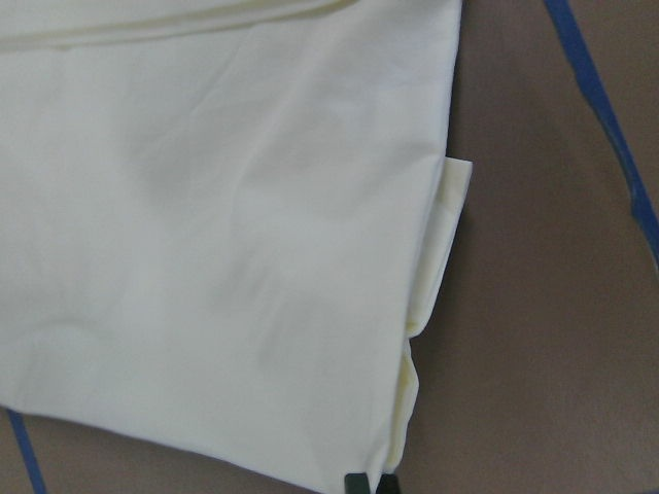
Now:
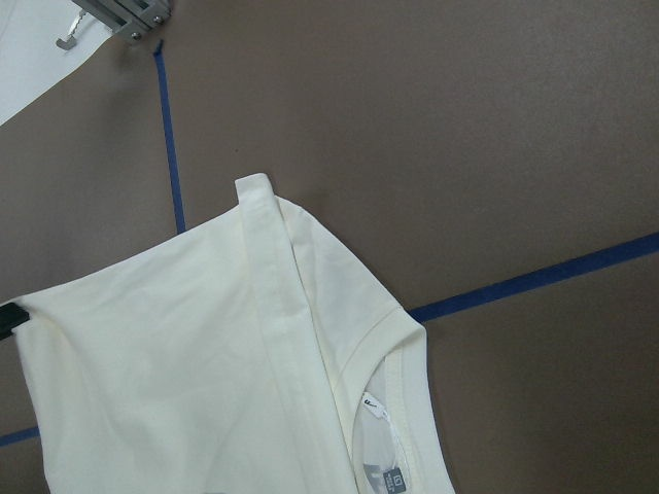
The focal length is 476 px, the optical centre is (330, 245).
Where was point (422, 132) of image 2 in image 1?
out of view
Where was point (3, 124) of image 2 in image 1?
out of view
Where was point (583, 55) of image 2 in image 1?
out of view
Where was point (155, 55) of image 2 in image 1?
out of view
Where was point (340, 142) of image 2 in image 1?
out of view
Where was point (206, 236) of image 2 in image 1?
out of view
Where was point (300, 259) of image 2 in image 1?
out of view
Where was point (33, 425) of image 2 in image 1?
out of view
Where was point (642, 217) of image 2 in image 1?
out of view
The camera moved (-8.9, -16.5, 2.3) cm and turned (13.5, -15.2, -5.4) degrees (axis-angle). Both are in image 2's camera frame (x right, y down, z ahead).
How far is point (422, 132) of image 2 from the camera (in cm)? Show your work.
In image 1: out of view, so can't triangulate
Estimated depth ≈ 34.2 cm
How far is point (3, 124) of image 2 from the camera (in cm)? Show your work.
In image 1: out of view, so can't triangulate
Estimated depth ≈ 62.6 cm
